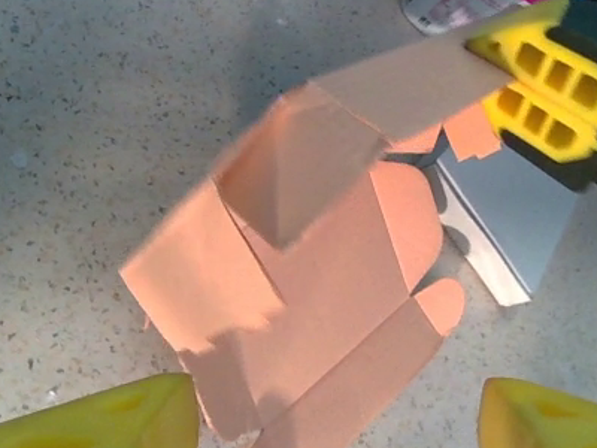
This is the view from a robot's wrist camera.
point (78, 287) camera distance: 28.0 cm
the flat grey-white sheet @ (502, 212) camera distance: 43.8 cm
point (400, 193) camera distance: 39.0 cm
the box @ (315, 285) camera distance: 33.8 cm
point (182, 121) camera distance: 33.7 cm
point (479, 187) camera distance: 43.1 cm
